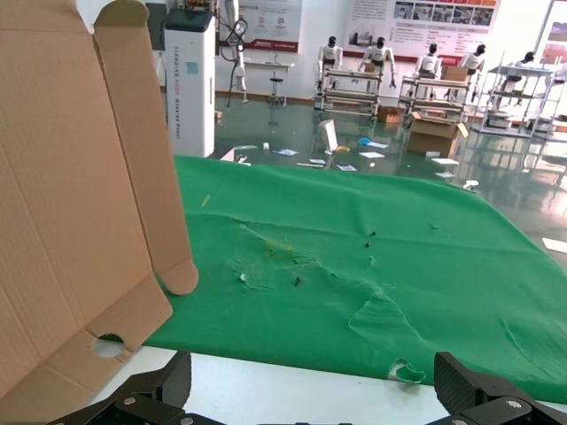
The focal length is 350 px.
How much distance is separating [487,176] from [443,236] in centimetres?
371.2

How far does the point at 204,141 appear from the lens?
2486mm

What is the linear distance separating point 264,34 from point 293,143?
3142 mm

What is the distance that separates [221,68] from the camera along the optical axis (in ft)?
19.955

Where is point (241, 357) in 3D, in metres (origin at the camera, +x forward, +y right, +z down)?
(0.303, -0.039, 0.125)

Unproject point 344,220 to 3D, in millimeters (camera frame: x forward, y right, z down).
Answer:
(578, 97, 11)

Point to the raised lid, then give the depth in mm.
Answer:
(85, 212), 293 mm

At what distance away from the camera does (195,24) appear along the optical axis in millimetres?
2200

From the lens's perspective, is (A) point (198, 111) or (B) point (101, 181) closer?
(B) point (101, 181)

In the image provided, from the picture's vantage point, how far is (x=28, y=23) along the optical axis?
0.765 feet

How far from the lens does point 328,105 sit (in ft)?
21.152

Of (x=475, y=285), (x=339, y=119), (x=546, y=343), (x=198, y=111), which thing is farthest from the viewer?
(x=339, y=119)

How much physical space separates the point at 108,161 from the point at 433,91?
587.1 cm

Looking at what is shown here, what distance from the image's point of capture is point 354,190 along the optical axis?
71.0 centimetres

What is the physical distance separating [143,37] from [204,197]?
354mm

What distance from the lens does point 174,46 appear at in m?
2.227

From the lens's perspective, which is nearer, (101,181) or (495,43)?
(101,181)

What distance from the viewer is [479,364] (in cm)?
31.5
